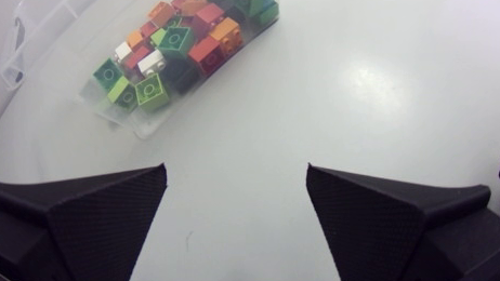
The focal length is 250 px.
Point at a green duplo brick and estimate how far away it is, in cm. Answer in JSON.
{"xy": [150, 92], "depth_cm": 22.8}
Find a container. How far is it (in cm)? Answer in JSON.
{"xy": [117, 1], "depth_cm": 13.8}
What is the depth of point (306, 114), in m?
0.23
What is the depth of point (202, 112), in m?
0.26
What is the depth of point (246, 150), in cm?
22.9
